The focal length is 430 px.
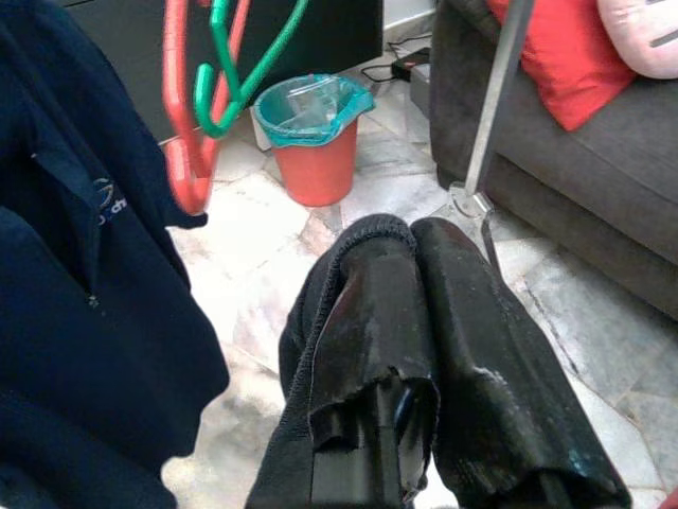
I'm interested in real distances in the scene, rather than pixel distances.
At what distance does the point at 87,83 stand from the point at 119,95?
35 millimetres

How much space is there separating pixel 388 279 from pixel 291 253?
3.340 ft

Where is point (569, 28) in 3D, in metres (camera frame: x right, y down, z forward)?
(0.352, -0.341, 0.647)

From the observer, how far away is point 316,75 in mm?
1051

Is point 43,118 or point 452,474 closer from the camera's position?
point 452,474

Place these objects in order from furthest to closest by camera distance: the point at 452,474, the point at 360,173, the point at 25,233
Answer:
1. the point at 360,173
2. the point at 25,233
3. the point at 452,474

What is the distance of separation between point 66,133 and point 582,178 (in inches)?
29.14

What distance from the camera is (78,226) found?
1.147 ft

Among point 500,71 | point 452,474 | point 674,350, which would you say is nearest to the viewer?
point 452,474

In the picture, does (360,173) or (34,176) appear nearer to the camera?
(34,176)

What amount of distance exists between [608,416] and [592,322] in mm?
196

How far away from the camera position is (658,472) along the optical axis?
0.744 metres

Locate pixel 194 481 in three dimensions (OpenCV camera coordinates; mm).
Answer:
(-249, 397, 745)

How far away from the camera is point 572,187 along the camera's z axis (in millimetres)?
742

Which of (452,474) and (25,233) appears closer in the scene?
(452,474)

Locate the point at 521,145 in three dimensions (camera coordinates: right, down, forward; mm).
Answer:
(340, -198, 790)

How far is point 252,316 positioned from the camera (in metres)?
0.962

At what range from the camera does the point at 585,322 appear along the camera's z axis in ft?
3.016

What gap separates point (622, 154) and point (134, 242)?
0.723 meters

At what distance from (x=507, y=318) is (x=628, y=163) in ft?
2.520

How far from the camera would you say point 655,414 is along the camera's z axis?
805 mm

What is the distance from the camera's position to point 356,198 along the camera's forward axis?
1.212 meters

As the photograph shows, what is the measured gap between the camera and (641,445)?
0.771 m
